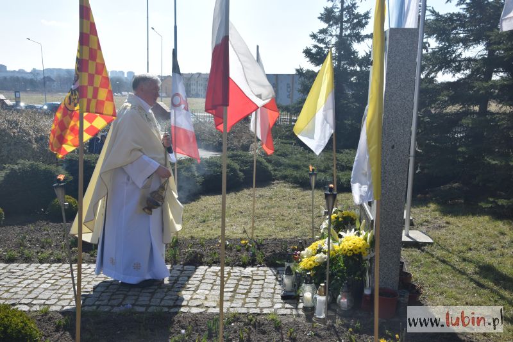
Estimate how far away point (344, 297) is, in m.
5.078
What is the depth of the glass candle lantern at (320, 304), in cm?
485.5
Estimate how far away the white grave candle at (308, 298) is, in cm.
510.9
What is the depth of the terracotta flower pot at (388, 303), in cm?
490.6
